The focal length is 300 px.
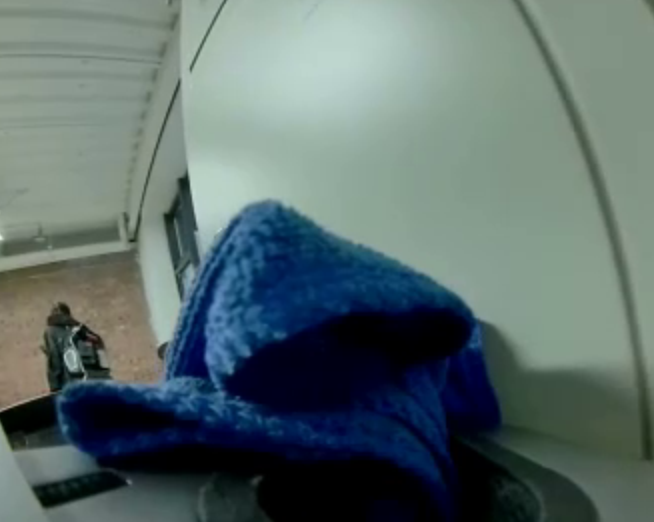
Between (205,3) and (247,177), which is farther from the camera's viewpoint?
(205,3)

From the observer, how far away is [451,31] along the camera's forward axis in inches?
2.91

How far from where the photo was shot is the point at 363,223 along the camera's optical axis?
4.64 inches

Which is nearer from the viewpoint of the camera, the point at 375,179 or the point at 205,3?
the point at 375,179

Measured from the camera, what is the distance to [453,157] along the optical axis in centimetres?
8.2

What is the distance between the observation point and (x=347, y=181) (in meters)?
0.12

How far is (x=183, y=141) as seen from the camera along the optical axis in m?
2.41

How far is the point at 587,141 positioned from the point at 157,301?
453.4cm

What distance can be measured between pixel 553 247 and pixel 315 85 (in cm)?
12.0

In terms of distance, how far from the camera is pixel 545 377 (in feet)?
0.23

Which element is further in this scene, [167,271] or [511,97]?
[167,271]

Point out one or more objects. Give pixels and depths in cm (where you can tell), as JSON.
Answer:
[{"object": "blue cloth", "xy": [305, 359]}, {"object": "pale door", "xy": [581, 125], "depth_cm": 5.2}]

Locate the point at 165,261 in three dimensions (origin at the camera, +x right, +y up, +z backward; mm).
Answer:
(-2028, -6, -3767)

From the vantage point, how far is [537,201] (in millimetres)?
65

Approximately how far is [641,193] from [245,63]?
220 mm

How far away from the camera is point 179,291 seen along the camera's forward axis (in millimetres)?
3693

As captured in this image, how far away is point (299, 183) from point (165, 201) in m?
3.75

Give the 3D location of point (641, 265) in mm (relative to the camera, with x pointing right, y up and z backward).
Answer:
(72, -1, -46)
